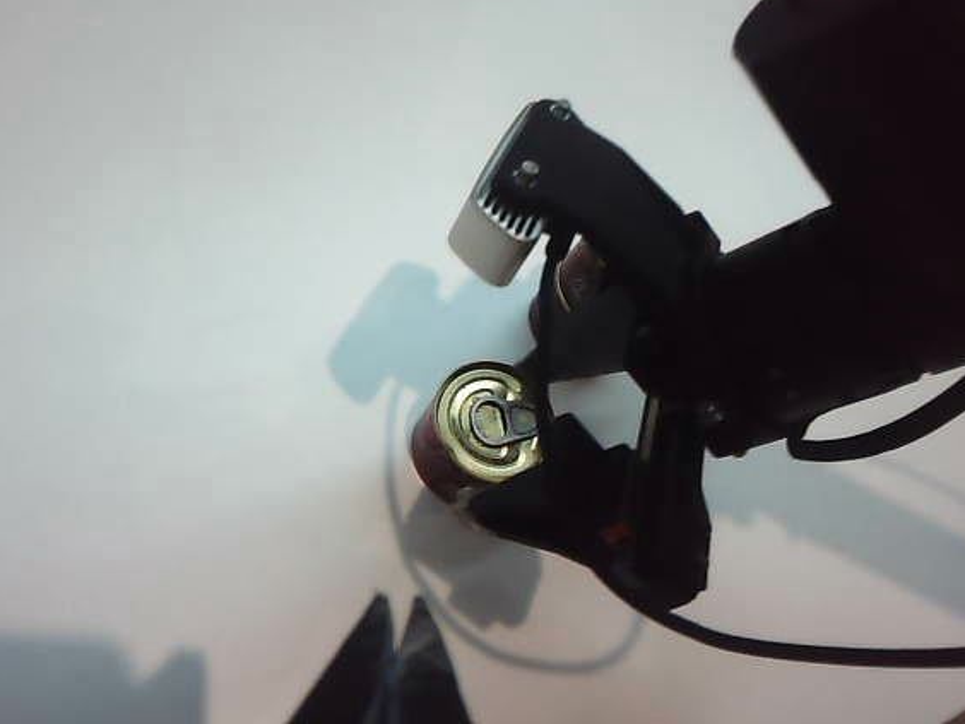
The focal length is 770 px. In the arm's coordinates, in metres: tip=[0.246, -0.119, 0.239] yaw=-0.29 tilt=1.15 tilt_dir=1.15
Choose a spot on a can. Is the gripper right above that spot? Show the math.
Can: pixel (476, 437)
Going straight down, the gripper lands: below the picture
Error right in the picture ≈ 0.062 m
Error up in the picture ≈ 0.121 m
Picture right, in the arm's axes = (cos(yaw), sin(yaw)) = (cos(-0.29), sin(-0.29)) = (0.958, -0.286)
Picture up, in the arm's axes = (-sin(yaw), cos(yaw)) = (0.286, 0.958)
Move = error right · picture right + error up · picture up = 0.062 · (0.958, -0.286) + 0.121 · (0.286, 0.958) = (0.094, 0.098) m
New position = tip + move = (0.246, -0.119) + (0.094, 0.098) = (0.340, -0.021) m
Length of the move = √(0.094² + 0.098²) = 0.136 m
Lined up (within 0.02 m)? 0.136 ≥ 0.02, so no
